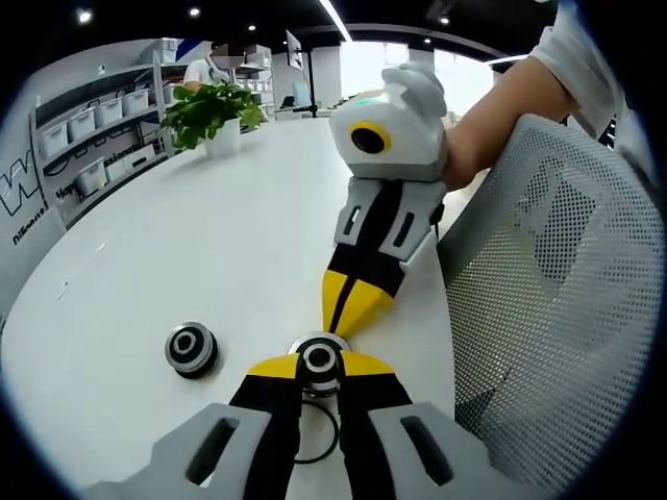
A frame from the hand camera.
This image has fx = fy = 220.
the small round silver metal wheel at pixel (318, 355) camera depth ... 13 cm
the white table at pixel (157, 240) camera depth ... 26 cm
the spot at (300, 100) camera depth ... 163 cm
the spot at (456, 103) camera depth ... 358 cm
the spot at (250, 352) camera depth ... 14 cm
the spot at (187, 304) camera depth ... 17 cm
